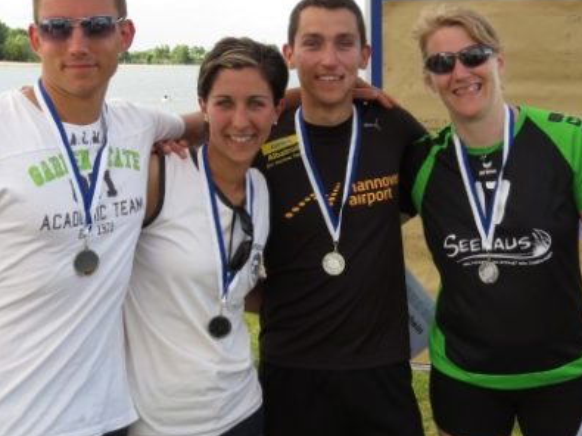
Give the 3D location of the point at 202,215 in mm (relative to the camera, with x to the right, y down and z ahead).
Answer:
(-222, -6, 2110)

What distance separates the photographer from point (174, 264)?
80.7 inches

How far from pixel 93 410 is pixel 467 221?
1122 mm

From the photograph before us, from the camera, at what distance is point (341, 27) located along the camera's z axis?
7.82ft

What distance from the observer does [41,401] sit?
6.08 ft

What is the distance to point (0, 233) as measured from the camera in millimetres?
1791

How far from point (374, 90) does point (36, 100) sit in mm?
1073

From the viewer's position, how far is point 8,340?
72.3 inches

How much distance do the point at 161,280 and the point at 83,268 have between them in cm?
25

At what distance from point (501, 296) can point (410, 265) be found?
1947mm

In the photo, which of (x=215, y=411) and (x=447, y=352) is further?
(x=447, y=352)

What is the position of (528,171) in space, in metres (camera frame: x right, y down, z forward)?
(0.67, -0.13, 2.34)

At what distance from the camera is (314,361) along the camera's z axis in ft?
7.85

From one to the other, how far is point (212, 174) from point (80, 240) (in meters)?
0.45

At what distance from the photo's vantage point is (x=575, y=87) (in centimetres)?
391

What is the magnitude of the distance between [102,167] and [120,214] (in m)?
0.12

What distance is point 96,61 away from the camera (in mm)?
1874

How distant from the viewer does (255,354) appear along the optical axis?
6.01m

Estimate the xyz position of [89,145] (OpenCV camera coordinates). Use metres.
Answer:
(-0.46, -0.17, 1.93)
